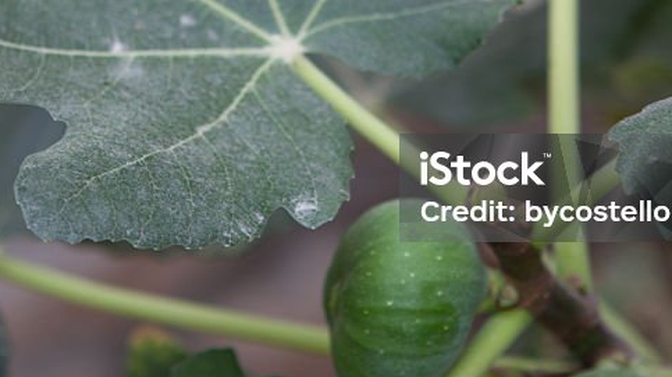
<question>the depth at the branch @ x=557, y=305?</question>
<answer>Depth: 34.5 centimeters.</answer>
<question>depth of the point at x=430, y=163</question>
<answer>I'd estimate 34.0 centimeters.</answer>
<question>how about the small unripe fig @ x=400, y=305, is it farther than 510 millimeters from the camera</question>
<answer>No</answer>
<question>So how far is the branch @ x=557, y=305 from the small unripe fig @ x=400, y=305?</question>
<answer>roughly 3.7 centimeters</answer>
